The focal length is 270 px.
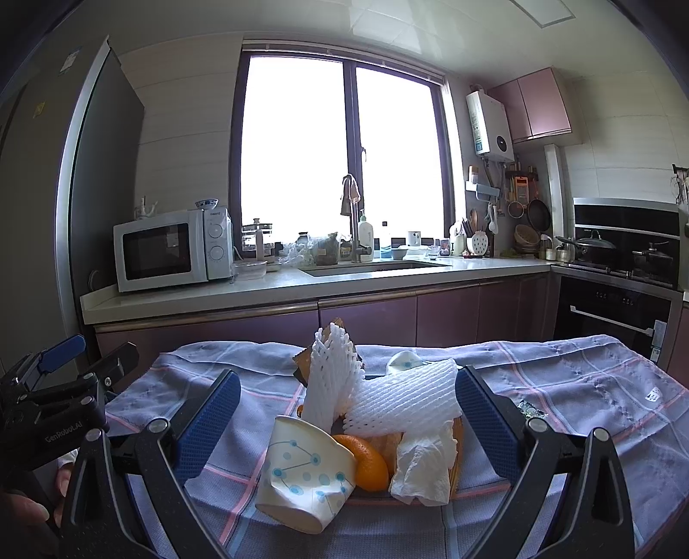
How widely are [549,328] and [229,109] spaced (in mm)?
2123

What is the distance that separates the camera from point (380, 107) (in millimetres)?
1397

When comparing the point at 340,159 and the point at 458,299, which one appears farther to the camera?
the point at 340,159

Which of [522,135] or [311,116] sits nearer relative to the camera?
[311,116]

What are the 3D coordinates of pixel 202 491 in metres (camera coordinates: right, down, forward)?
(-0.129, 0.174, 0.163)

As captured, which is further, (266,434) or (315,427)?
(266,434)

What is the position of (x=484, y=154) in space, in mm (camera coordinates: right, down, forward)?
(980, -1023, 1497)

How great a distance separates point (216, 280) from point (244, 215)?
547 mm

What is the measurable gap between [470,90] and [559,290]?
164.3 cm

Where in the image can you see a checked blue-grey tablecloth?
(581, 387)

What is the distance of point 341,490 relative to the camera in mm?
162

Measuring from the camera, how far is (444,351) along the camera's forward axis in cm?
42.5

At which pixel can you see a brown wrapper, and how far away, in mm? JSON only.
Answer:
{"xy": [305, 362], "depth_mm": 247}

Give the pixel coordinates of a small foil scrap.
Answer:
[532,413]

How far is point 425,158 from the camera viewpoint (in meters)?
1.584

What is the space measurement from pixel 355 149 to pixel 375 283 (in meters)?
1.010

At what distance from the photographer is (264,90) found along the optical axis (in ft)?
3.697

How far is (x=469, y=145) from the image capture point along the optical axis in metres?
1.510

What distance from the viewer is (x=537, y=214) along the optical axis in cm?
156.5

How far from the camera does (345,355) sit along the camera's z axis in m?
0.253

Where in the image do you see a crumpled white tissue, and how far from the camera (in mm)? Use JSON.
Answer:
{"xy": [424, 467], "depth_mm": 161}
